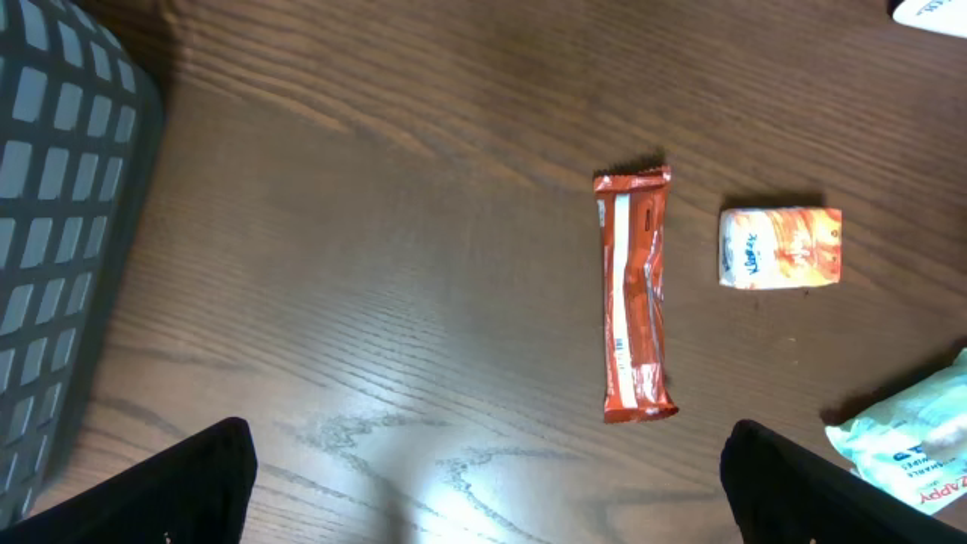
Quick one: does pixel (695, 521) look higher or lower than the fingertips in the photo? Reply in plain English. In the photo, pixel (695, 521) appears lower than the fingertips.
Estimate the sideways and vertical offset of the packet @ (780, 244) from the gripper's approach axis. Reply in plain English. Shift 19.8 centimetres right and 5.5 centimetres down.
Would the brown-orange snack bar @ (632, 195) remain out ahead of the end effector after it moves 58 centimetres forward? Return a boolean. False
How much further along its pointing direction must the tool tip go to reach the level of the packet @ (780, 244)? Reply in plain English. 23.3 centimetres from the fingertips.
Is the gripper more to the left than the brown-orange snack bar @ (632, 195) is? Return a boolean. True
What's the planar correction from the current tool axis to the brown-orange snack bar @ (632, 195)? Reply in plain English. Go 10.2 centimetres right and 3.0 centimetres down.
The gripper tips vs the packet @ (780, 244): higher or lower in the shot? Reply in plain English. In the shot, the gripper tips appear lower than the packet @ (780, 244).
